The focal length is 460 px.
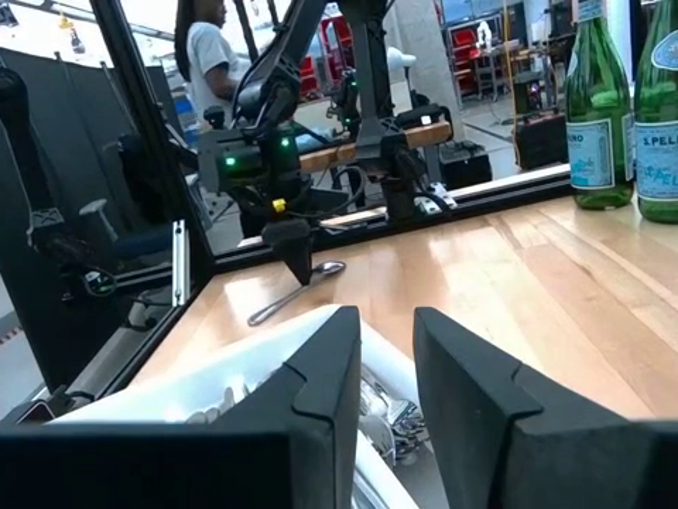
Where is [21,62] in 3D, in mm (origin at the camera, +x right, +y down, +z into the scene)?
(-1789, -1079, 2581)

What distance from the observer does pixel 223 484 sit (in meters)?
0.034

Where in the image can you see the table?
[486,304]

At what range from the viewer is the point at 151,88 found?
0.712 metres

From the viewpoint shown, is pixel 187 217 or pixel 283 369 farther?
pixel 187 217

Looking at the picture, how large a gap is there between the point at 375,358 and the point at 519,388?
0.313 m

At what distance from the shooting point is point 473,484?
7.2 cm

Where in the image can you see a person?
(206, 57)

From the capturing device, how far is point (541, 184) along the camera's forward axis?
2.535 feet

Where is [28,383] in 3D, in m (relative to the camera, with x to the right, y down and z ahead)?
(-1.801, 0.751, 2.658)

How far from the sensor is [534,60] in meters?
4.500

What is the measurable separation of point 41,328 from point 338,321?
7.945 ft

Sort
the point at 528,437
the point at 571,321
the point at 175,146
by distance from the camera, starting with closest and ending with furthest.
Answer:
the point at 528,437 → the point at 571,321 → the point at 175,146

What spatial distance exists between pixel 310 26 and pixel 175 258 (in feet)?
1.362

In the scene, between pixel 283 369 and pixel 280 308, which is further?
pixel 280 308

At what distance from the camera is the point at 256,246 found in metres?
0.840

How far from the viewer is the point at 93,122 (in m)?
3.279

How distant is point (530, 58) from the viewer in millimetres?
4509

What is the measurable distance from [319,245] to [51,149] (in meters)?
2.537
